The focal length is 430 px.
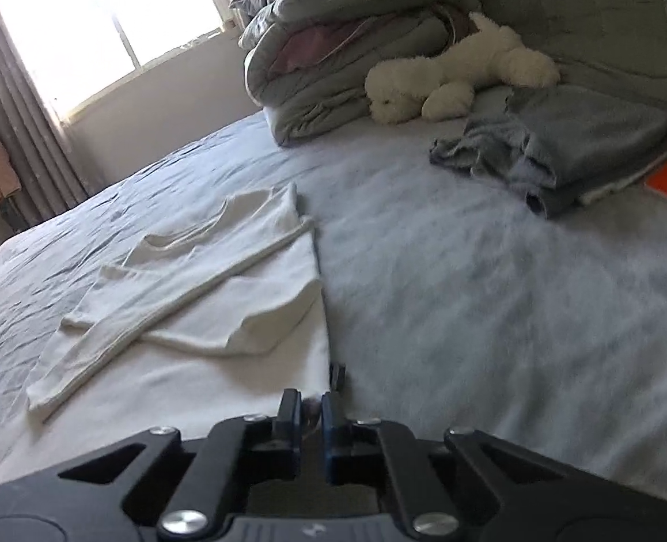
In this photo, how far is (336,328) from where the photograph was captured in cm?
28.2

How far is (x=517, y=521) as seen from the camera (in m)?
0.053

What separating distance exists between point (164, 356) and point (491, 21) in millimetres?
683

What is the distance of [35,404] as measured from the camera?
0.316m

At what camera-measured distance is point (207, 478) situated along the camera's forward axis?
0.067m

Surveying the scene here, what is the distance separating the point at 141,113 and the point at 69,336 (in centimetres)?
238.5

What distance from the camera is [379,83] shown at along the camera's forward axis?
2.135 ft

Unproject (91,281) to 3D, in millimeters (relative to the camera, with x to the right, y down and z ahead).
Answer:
(-381, 13, 598)

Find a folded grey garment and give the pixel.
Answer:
(572, 143)

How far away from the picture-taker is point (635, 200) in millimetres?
269

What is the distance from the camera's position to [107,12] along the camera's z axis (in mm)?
2108

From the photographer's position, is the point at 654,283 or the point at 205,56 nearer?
the point at 654,283

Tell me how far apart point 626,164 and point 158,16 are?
9.277 ft

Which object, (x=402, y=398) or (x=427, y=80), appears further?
(x=427, y=80)

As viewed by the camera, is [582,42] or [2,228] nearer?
[582,42]

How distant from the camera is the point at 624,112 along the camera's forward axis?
1.079ft

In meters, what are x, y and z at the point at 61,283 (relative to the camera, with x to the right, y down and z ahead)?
(-0.498, 0.017, 0.671)

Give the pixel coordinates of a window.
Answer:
[105,11]

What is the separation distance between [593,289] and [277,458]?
0.699 ft
